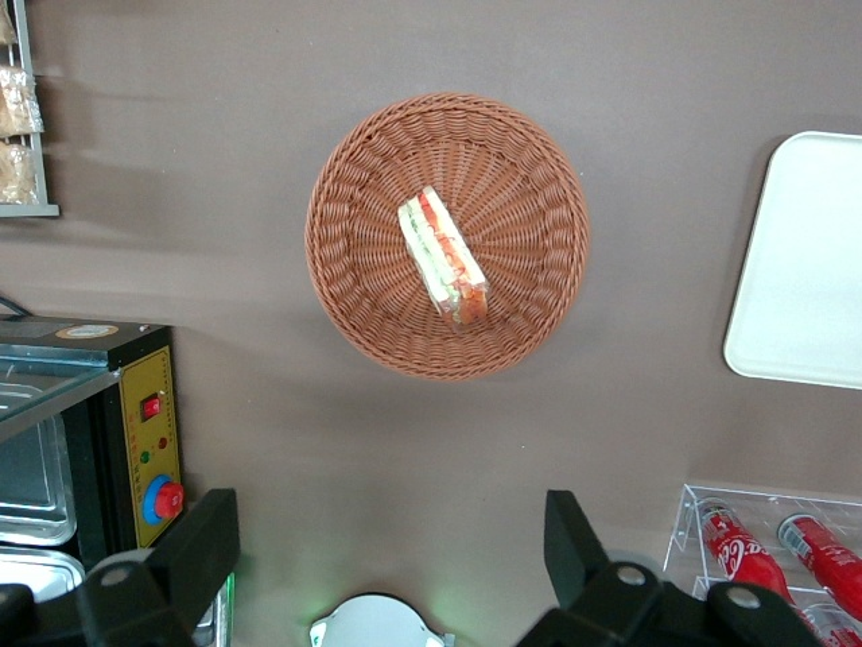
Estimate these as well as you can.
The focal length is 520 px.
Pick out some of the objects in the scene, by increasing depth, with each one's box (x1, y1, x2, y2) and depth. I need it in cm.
1. wrapped sandwich: [399, 187, 488, 330], 47.3 cm
2. red coca-cola bottle: [698, 497, 796, 608], 54.4 cm
3. red coca-cola bottle: [778, 515, 862, 620], 55.7 cm
4. round wicker basket: [306, 93, 589, 380], 56.3 cm
5. white tray: [725, 132, 862, 388], 57.9 cm
6. clear plastic bin: [664, 484, 862, 608], 66.5 cm

